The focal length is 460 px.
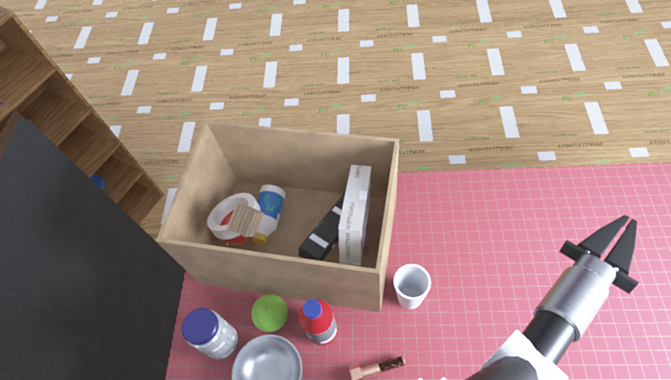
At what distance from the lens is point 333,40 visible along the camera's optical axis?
237.3cm

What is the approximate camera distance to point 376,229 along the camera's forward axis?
3.228 feet

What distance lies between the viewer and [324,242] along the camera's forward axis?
868 mm

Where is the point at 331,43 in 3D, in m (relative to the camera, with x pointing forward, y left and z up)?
(2.362, 0.018, 0.754)

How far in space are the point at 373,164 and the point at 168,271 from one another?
937 mm

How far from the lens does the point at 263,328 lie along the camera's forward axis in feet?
2.811

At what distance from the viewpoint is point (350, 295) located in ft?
2.740

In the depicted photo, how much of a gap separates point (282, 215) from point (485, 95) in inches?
56.45

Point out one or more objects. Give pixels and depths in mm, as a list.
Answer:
- box (354, 215): 769 mm
- bolt (375, 368): 822 mm
- cup (411, 285): 905 mm
- bottle (271, 210): 973 mm

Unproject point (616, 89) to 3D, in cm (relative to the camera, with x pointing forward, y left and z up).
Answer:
(205.0, -125.7, 44.9)

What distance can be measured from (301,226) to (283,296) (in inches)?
6.32

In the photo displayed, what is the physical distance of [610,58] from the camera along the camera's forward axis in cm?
214.3

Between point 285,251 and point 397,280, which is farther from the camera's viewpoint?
point 285,251

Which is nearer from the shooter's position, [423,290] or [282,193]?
[423,290]

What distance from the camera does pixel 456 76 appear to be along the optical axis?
217.4 cm

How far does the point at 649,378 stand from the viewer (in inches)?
31.37

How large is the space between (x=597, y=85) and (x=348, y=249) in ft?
6.014

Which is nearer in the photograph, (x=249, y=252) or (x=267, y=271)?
(x=249, y=252)
